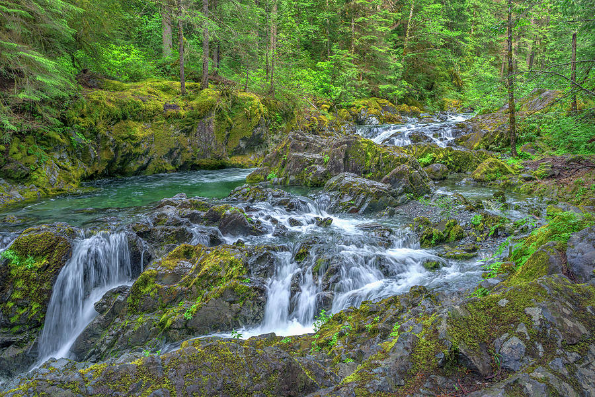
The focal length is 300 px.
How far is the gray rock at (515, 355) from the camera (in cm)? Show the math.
Edge pixels: (513, 336), (513, 370)
Real size ≈ 23.9 cm
Size in the image = 370 − 336 = 34 px
Depth = focal length × real size ÷ size in the image = 300 × 23.9 ÷ 34 = 210.9 cm
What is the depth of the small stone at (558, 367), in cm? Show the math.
Edge pixels: (556, 357), (565, 376)
Real size ≈ 13.7 cm
Size in the image = √((565 − 556)² + (376 − 357)²) = 21 px
Depth = focal length × real size ÷ size in the image = 300 × 13.7 ÷ 21 = 195.7 cm
